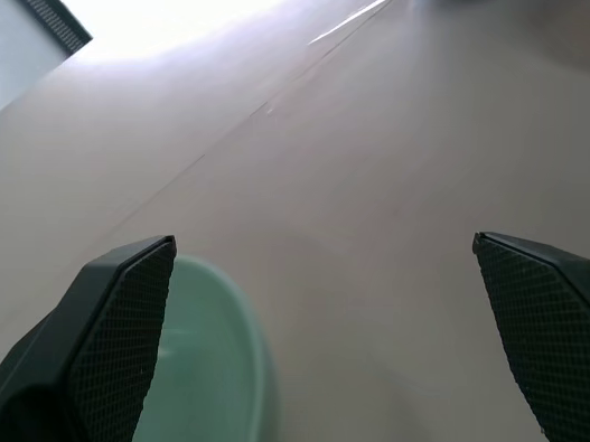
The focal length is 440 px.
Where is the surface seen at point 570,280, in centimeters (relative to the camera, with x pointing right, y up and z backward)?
(4.5, -1.0, -7.2)

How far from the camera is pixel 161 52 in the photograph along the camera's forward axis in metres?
0.48

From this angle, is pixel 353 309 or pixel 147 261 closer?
pixel 147 261

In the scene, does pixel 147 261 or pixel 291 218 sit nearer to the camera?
pixel 147 261

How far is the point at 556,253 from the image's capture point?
81 millimetres

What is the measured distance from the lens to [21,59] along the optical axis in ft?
2.76

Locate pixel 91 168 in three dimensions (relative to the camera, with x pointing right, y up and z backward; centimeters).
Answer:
(-18.6, 4.8, -39.7)

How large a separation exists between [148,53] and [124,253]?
478 millimetres

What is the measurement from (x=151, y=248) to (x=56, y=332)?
3.0cm

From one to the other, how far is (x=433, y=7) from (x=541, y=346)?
0.951 ft

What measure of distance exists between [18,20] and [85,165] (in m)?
0.65

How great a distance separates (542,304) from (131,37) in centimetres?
59.9

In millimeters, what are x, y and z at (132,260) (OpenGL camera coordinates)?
(-29, -7, -79)

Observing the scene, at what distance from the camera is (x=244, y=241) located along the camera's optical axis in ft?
0.84

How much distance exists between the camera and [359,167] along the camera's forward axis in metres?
0.25

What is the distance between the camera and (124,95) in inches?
18.03

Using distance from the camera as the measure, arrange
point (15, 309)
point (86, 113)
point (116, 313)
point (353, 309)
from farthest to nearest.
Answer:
point (86, 113) → point (15, 309) → point (353, 309) → point (116, 313)

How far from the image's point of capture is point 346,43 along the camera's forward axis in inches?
13.08

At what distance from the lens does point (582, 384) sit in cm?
6.8

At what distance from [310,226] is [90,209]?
8.36 inches

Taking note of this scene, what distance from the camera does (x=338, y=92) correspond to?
29.9 cm

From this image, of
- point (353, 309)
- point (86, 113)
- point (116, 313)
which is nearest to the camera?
point (116, 313)

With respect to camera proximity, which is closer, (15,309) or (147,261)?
(147,261)
